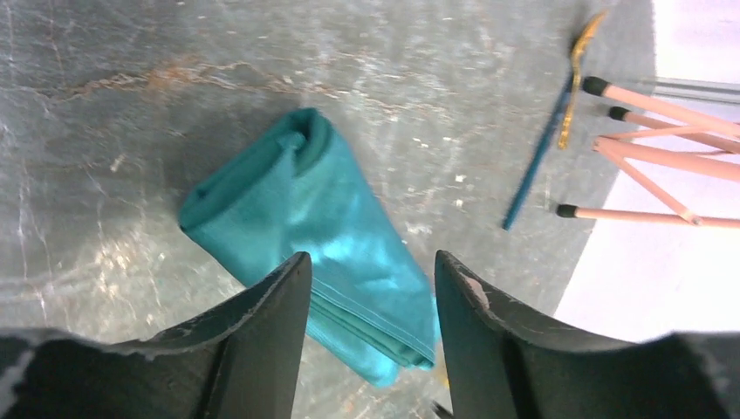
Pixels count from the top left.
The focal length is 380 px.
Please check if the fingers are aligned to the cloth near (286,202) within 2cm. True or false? false
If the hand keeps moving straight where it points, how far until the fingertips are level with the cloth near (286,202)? 28mm
